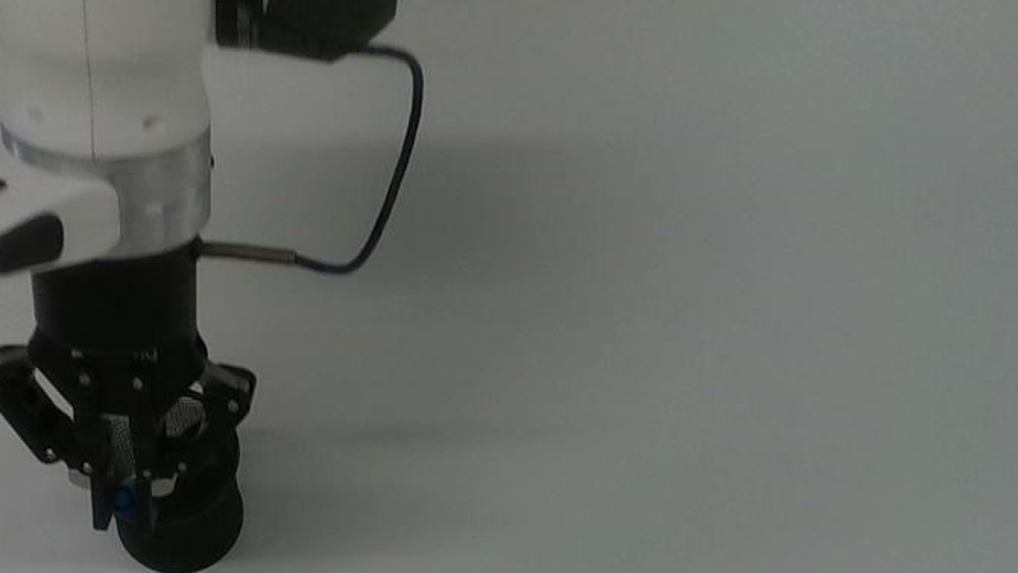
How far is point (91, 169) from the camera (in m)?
0.55
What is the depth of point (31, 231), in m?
0.54
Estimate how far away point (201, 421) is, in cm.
67.5
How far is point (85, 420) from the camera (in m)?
0.66
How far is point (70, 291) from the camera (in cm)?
59.3
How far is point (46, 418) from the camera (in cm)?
69.0
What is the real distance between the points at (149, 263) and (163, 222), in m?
0.03
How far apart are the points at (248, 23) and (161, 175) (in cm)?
9.7
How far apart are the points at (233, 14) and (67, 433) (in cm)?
22.5
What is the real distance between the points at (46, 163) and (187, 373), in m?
0.13
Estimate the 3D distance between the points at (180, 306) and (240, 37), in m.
0.13
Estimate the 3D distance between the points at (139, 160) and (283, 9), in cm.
10.6
